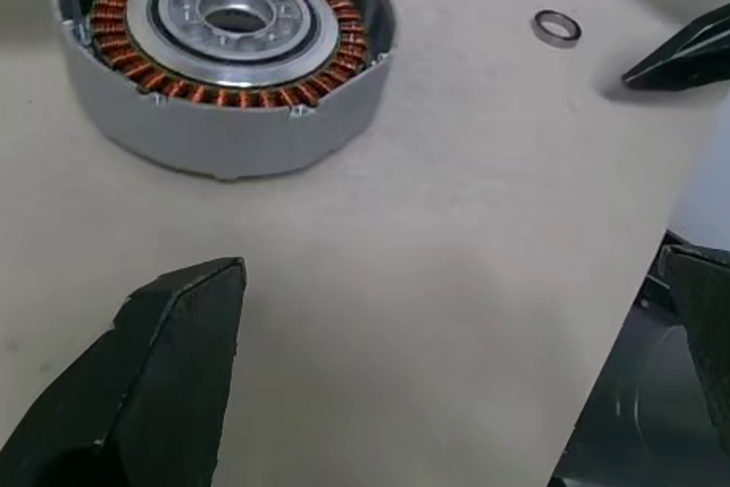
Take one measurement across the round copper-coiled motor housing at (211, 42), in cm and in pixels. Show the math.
True size ≈ 8.5 cm
Edge pixels: (58, 9), (384, 80)
Size in the image = √((384 - 58)² + (80 - 9)²) = 334 px
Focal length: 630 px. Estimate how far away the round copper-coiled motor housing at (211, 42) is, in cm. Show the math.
Depth = focal length × true size / size in the image = 630 × 8.5 / 334 = 16.0 cm
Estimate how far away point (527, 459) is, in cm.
14.2
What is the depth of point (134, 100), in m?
0.148
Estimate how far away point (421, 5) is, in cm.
23.6
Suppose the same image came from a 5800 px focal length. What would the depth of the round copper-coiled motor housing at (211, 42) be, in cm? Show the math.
Depth = focal length × true size / size in the image = 5800 × 8.5 / 334 = 147.6 cm
